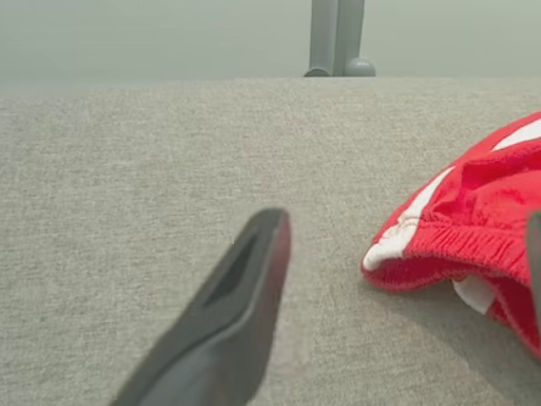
Input: What is the depth value of the spot at (x=395, y=354)?
A. 0.098 meters B. 0.021 meters C. 0.045 meters D. 0.209 meters
Output: D
Input: Work out how much farther the spot at (x=346, y=66) lies from the camera than the spot at (x=425, y=298) does.
A. 1.105 meters B. 0.529 meters
Output: B
Input: Could you estimate how far the spot at (x=5, y=328) is from the camera?
A. 0.224 meters B. 0.107 meters
Output: A
Input: Which one is farther, camera-wise: the spot at (x=480, y=389) or the spot at (x=260, y=94)?
A. the spot at (x=480, y=389) B. the spot at (x=260, y=94)
Output: B
Input: What's the camera's distance to the spot at (x=447, y=374)?
A. 0.201 meters B. 1.196 meters C. 0.364 meters D. 0.660 meters
Output: A
